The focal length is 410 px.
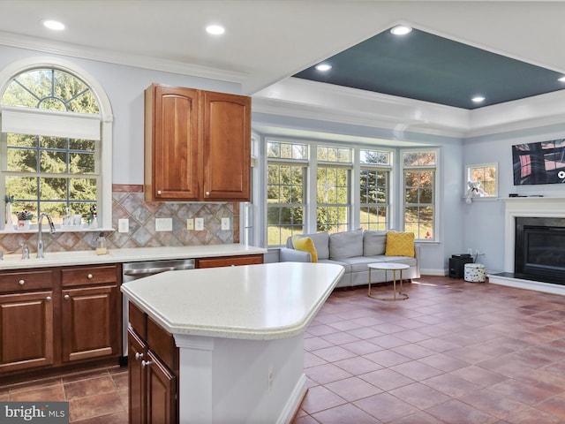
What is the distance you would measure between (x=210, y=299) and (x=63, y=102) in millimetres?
2835

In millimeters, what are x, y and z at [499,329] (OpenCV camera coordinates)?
(2313, 1248, 4418)

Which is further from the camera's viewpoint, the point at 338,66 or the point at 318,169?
the point at 318,169

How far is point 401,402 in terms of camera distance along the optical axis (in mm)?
2762

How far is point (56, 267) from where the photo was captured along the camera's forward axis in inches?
123

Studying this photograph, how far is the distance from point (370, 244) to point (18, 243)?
5309 mm

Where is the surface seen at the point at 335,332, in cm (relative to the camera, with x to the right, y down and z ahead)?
(55, 125, 430)

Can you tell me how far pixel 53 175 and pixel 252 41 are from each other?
2128 mm

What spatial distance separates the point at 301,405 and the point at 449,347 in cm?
182

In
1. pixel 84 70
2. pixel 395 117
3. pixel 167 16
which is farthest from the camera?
pixel 395 117

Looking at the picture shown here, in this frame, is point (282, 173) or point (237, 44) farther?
point (282, 173)

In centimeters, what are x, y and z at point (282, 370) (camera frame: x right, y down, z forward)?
(0, 87, 228)

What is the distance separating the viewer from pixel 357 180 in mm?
7531

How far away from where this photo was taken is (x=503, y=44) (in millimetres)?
3471

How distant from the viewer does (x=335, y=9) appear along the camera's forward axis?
2922 mm

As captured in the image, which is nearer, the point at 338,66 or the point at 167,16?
the point at 167,16

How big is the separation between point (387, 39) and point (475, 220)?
481 centimetres

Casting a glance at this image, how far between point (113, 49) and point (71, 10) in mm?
736

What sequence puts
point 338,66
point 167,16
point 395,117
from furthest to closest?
point 395,117
point 338,66
point 167,16

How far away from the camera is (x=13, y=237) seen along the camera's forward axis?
11.4 ft

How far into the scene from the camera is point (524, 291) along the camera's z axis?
636 centimetres

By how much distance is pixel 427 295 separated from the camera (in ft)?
19.8

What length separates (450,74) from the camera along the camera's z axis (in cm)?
541
